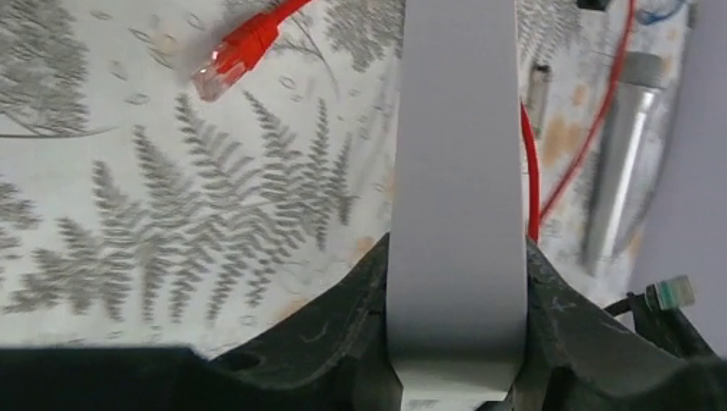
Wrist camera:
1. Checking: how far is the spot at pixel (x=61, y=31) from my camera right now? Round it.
The range from the camera to the spot at pixel (x=61, y=31) is 0.20 meters.
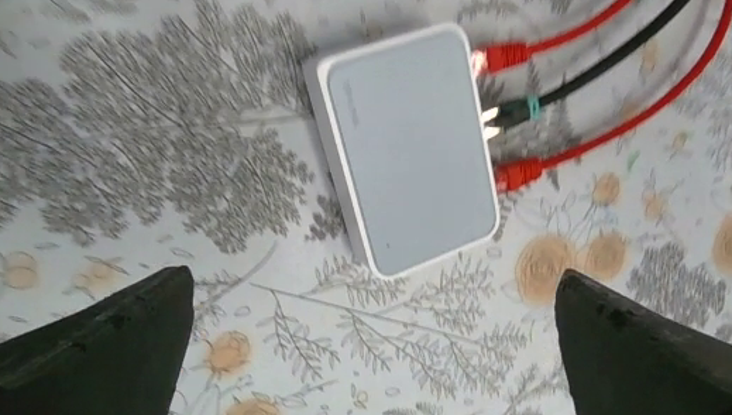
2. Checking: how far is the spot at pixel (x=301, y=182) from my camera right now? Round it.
The range from the camera to the spot at pixel (x=301, y=182) is 0.28 meters.
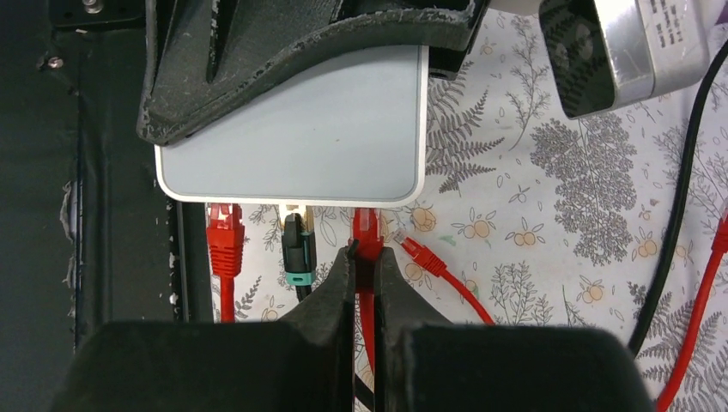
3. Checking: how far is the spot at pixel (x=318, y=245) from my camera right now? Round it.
The range from the camera to the spot at pixel (x=318, y=245) is 0.26 meters.
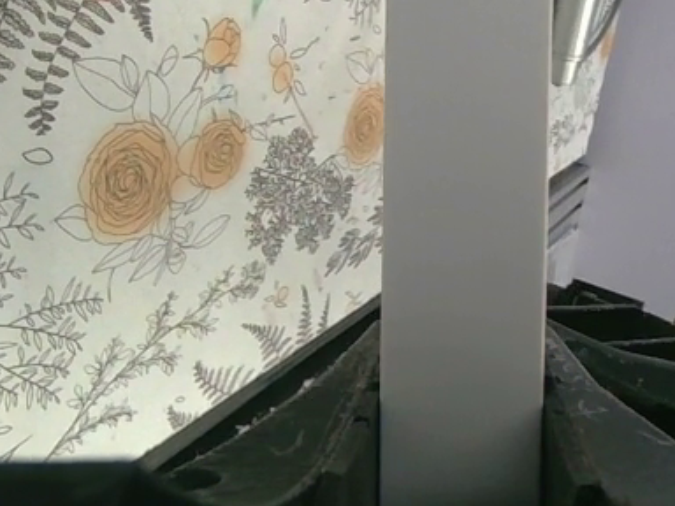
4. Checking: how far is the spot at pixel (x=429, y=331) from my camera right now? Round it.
The range from the camera to the spot at pixel (x=429, y=331) is 0.10 meters.
